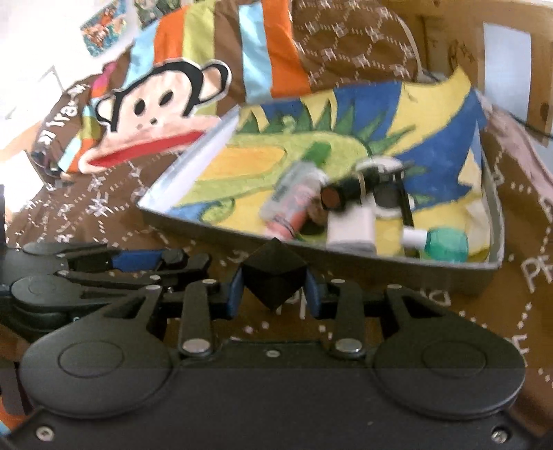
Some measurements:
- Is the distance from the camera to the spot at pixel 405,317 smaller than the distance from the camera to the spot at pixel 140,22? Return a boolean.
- true
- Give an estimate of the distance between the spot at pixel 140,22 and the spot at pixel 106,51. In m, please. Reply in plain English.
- As the crow flies, the spot at pixel 140,22 to the spot at pixel 106,51 is 0.253 m.
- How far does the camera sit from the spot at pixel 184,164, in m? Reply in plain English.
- The spot at pixel 184,164 sits 0.307 m from the camera.
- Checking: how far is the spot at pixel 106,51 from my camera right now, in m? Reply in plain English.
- The distance from the camera to the spot at pixel 106,51 comes out to 0.933 m.
